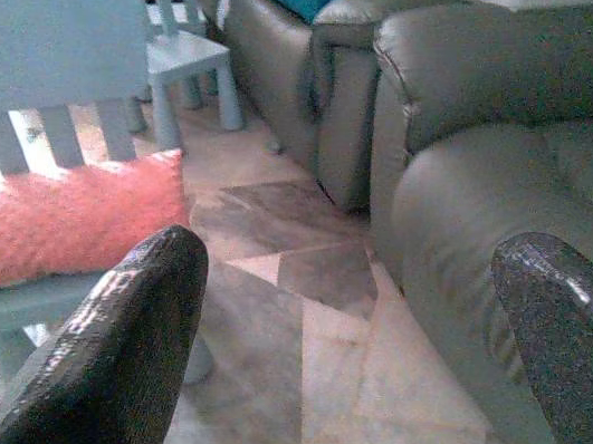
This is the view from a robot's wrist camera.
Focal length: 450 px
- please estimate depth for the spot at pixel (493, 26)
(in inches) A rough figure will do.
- 31 in
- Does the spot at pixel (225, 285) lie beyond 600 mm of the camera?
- yes
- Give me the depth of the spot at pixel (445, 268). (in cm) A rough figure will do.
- 68 cm
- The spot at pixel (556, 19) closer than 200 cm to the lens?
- yes
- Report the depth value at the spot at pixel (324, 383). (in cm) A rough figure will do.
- 91 cm
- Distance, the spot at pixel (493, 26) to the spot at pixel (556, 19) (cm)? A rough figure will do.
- 14 cm
